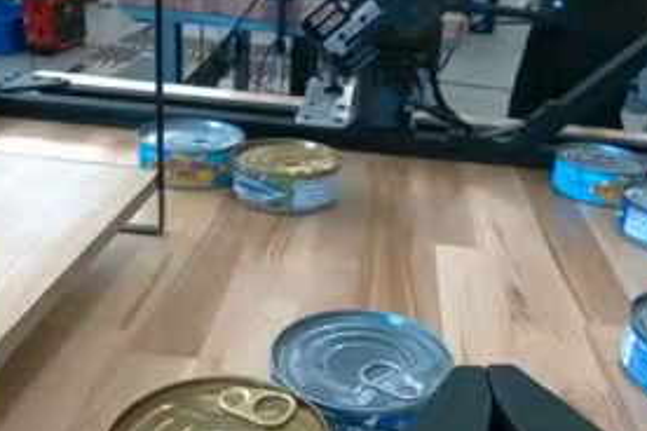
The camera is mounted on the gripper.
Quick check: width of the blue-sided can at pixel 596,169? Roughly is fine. 3 inches
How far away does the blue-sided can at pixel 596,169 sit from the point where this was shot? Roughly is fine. 26 inches
